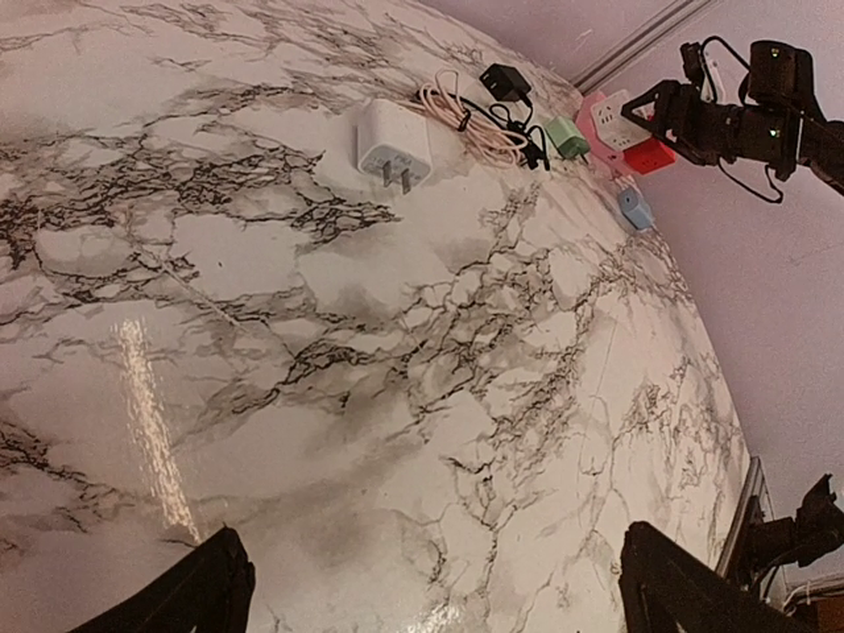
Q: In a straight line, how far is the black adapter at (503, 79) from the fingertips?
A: 43.8cm
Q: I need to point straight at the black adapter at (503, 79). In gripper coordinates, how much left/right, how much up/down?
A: right 7.1cm; up 14.6cm
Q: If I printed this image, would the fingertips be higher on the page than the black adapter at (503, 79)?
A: no
